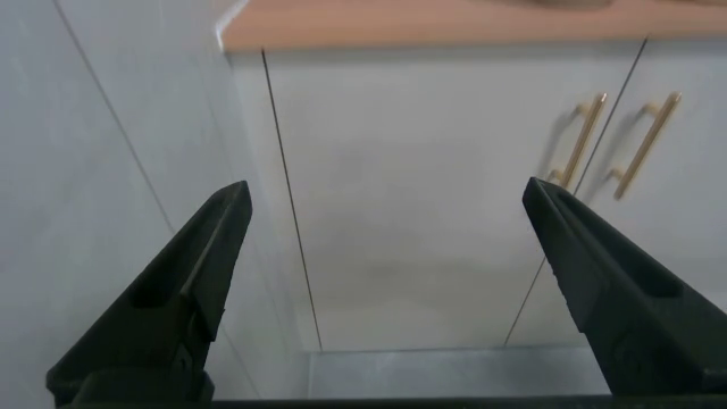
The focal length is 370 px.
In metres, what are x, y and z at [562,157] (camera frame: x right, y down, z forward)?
(0.224, -0.061, 0.407)

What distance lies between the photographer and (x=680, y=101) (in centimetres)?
36.5

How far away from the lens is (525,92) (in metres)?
0.358

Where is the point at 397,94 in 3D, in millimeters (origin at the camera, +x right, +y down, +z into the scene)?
(35, -114, 360)

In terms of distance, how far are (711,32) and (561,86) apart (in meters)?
0.121

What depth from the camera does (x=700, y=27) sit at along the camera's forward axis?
0.315 meters

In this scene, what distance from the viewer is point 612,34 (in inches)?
12.29

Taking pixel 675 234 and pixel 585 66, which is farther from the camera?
pixel 675 234

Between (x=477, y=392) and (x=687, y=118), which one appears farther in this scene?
(x=477, y=392)

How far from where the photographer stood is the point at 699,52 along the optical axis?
0.333m

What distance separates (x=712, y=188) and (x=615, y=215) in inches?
4.30

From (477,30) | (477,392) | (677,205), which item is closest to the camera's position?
(477,30)

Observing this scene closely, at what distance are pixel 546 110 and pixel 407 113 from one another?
142 millimetres

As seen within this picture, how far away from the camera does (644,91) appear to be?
358 mm

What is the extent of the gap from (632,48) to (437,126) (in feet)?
0.608

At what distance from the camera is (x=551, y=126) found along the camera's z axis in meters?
0.382

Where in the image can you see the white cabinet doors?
(454, 193)

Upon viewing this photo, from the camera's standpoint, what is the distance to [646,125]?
0.383 metres
